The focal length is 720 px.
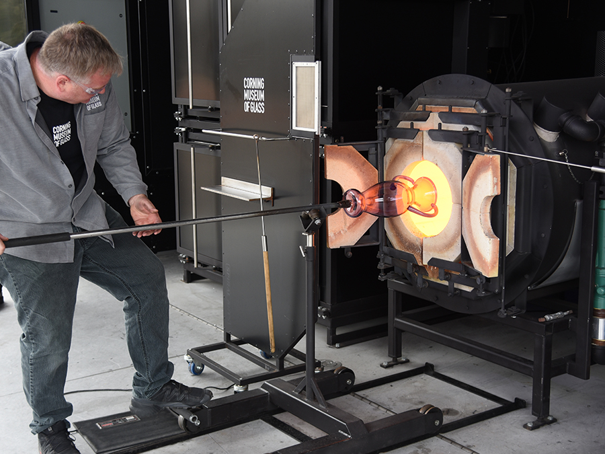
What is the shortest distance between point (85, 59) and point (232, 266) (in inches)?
63.0

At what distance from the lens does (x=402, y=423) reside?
2821 mm

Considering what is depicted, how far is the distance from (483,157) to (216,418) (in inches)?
59.0

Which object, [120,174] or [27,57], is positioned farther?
[120,174]

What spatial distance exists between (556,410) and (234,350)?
1574 mm

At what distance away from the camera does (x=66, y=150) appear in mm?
2575

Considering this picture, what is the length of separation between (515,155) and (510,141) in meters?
0.08

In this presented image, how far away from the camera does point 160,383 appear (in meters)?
2.94

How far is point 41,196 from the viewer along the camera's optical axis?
2.47 m

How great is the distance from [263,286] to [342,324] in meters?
0.69

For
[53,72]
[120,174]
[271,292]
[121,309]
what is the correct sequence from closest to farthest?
[53,72] < [120,174] < [271,292] < [121,309]

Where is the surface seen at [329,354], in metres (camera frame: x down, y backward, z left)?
(0.68, -3.85, -0.14)

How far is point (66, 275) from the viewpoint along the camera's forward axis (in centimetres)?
256

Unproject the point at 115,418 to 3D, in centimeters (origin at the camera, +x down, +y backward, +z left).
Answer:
(78, -293, 76)

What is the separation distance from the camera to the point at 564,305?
3.81 metres

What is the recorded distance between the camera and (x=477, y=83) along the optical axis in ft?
9.69

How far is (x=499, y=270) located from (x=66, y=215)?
1689mm

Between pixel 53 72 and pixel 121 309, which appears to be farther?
pixel 121 309

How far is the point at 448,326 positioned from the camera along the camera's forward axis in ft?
14.1

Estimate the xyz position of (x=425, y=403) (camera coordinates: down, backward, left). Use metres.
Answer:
(0.80, -3.28, -0.55)

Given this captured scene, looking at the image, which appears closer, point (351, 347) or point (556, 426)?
point (556, 426)

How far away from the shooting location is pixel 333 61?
3615 millimetres

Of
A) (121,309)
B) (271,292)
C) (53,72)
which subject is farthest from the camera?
(121,309)
